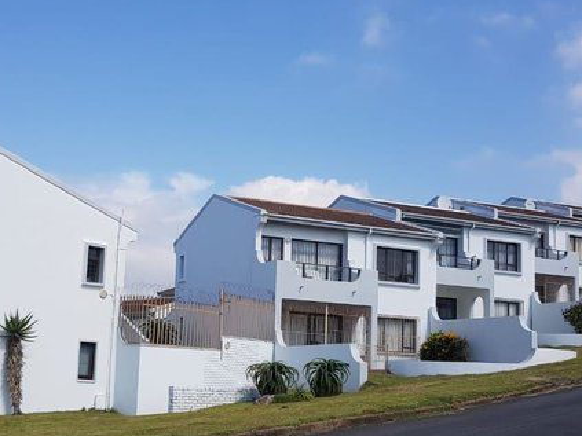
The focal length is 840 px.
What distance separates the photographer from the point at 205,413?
22.6 m

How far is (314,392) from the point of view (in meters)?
26.7

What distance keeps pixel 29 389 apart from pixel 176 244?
17.6 m

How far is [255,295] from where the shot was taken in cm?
3282

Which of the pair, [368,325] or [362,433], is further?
[368,325]

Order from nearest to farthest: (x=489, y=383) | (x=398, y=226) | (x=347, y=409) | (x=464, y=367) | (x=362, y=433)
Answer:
(x=362, y=433), (x=347, y=409), (x=489, y=383), (x=464, y=367), (x=398, y=226)

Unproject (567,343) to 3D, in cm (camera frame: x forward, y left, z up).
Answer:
(3752, -1220, -556)

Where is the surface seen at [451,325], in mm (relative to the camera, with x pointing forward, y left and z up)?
(35889, -6821, -4584)

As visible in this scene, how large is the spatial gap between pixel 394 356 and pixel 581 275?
18458mm

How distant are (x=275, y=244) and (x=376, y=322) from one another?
549 cm

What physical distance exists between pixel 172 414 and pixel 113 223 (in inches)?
324

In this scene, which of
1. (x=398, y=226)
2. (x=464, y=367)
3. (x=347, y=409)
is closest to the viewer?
(x=347, y=409)

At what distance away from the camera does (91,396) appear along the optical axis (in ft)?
89.8

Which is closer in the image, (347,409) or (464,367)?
(347,409)

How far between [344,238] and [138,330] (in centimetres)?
1177

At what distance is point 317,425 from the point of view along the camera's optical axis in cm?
1761

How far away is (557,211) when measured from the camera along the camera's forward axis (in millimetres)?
55200

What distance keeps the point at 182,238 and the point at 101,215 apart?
13.6m

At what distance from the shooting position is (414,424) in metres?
17.8

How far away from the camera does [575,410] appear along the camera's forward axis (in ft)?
58.7

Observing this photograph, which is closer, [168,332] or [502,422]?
[502,422]

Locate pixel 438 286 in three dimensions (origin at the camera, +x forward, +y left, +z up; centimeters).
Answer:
(4124, -715, -338)

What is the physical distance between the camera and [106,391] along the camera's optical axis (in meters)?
27.6
